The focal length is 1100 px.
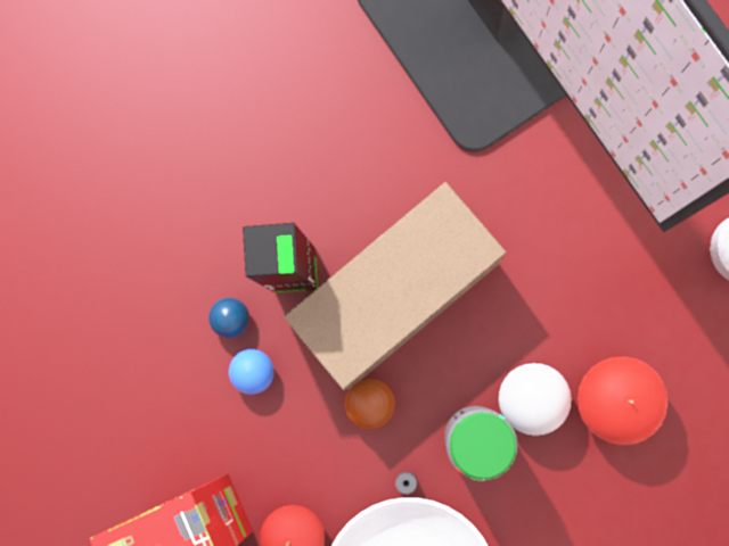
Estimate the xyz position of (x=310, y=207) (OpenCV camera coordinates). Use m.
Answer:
(-0.054, -0.065, 1.093)

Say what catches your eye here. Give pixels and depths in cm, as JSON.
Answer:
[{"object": "jar", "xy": [480, 443], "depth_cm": 93.0}, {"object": "ball", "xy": [534, 399], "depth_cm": 99.7}]

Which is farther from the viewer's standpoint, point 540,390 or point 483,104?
point 483,104

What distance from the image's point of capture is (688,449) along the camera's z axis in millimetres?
1051

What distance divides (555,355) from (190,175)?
403 millimetres

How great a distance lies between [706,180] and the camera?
0.75 meters

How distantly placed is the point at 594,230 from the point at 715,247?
0.377 ft

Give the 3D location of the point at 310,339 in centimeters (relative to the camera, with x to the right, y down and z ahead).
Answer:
(-4.8, 5.9, 98.1)

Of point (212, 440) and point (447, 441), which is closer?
point (447, 441)

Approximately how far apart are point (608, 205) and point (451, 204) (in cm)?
18.6

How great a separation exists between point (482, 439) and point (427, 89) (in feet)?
1.19

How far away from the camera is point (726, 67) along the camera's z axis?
1.994 ft

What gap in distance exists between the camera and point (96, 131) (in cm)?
111.2

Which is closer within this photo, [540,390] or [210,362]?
[540,390]

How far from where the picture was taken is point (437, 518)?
1039 millimetres

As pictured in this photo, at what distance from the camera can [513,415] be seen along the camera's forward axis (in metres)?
1.01

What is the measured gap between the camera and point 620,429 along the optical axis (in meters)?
0.99

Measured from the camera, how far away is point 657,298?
106.6cm
